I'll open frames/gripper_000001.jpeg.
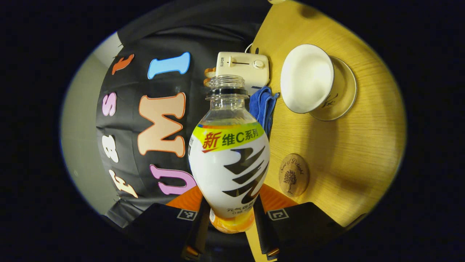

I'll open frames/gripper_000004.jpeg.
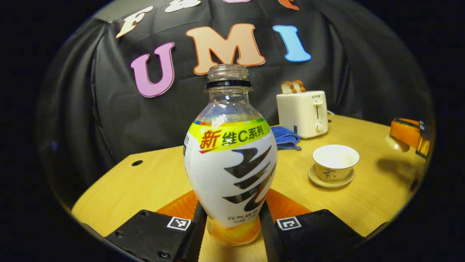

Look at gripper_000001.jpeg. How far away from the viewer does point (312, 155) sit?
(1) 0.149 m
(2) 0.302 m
1
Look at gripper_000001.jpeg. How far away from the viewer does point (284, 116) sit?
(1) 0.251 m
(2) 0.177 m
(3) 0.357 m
1
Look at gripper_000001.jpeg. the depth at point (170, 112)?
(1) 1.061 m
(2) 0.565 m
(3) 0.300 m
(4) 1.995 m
2
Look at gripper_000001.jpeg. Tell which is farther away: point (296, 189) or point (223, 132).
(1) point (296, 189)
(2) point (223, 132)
1
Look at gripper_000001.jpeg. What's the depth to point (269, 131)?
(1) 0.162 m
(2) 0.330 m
2
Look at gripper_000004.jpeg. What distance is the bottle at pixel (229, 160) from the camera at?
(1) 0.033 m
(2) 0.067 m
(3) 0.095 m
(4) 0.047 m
2
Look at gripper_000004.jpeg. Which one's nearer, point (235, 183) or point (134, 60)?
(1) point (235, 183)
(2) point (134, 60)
1
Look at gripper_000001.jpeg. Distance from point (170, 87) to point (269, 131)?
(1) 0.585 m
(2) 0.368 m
1
